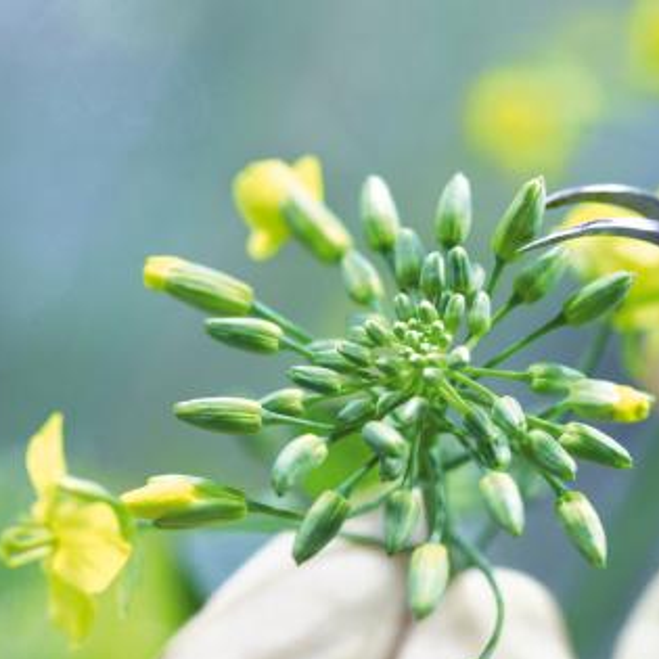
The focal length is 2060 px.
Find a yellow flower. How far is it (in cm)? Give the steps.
Position in the image: (67, 534)
Edge pixels: (49, 417), (86, 632)
Apparent size = √((86 − 49)² + (632 − 417)²) = 218 px
Physical size ≈ 1.5 cm
Distance = focal length × physical size / apparent size = 2060 × 1.5 / 218 = 14.2 cm
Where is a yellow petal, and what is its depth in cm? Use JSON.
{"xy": [86, 544], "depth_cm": 14.3}
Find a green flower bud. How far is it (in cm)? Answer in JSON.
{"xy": [185, 501], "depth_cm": 14.1}
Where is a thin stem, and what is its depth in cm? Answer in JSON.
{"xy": [494, 595], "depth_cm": 16.2}
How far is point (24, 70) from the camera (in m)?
0.240
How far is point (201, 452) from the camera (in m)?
0.241
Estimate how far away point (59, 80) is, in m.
0.239
